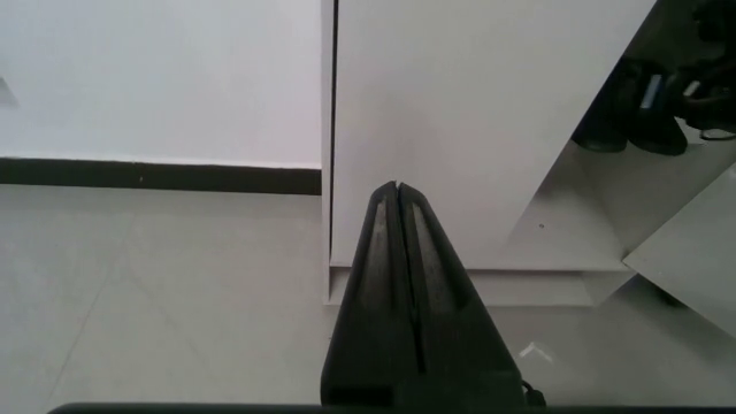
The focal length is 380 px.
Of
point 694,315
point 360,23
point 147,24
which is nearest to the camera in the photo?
point 360,23

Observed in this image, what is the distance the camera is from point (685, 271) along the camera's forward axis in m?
0.524

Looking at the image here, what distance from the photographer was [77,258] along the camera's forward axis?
2.190 feet

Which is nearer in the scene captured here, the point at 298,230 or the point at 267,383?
the point at 267,383

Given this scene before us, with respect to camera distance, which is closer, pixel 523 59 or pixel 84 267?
pixel 523 59

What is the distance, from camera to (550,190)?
2.207ft

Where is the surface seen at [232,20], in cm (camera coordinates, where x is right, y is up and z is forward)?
(-19.5, 28.1, 55.0)

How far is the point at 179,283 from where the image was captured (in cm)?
65.4

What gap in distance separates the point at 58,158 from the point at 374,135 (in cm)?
68.5

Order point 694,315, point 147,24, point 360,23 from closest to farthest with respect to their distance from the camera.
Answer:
point 360,23, point 147,24, point 694,315

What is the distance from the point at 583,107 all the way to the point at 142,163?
737 mm

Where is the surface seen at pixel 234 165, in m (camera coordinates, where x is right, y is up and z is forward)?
(-0.258, 0.090, 0.739)

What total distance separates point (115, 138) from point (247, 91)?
0.912 ft

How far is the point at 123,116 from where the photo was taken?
65.7 centimetres

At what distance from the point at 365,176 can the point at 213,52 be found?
35.6cm

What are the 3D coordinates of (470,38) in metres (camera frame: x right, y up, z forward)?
(0.087, 0.142, 0.307)

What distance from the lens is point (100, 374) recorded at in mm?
556

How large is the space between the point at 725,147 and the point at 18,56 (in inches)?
38.98

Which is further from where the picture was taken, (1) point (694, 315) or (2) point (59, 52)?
(1) point (694, 315)

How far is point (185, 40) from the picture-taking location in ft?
1.870

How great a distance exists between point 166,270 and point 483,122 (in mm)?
591

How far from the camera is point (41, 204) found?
0.728 m

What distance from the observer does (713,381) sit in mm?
642
